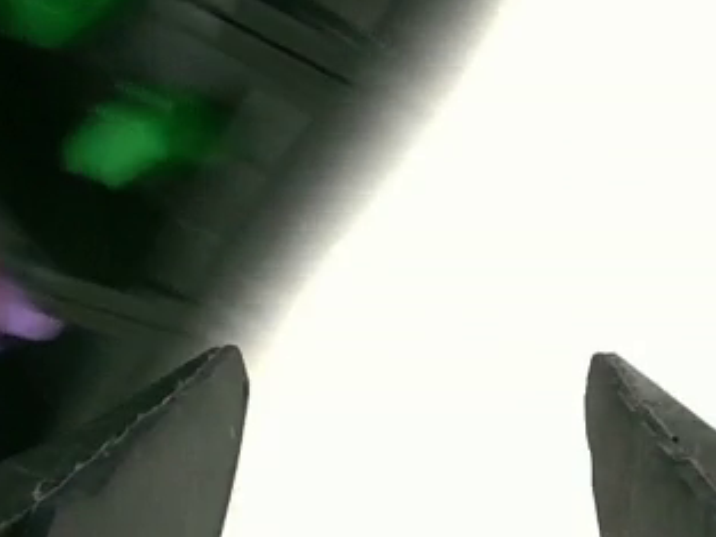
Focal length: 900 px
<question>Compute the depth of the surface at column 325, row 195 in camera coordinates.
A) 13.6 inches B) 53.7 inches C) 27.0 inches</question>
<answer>A) 13.6 inches</answer>
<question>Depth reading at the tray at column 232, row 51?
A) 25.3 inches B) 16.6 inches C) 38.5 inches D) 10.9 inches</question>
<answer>D) 10.9 inches</answer>
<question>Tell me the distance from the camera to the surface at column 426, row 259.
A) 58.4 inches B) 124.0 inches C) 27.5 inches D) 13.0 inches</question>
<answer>D) 13.0 inches</answer>
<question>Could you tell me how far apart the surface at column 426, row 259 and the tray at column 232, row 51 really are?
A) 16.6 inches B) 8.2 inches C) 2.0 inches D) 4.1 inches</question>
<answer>D) 4.1 inches</answer>
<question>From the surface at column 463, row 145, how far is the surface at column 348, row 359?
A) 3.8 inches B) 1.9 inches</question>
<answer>A) 3.8 inches</answer>
